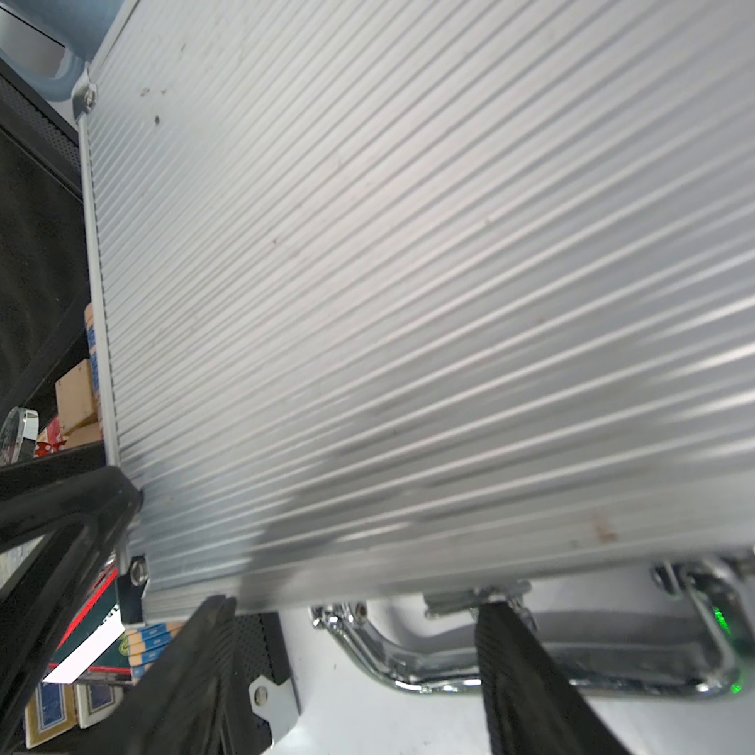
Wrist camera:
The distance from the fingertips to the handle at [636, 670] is 6.9 centimetres.
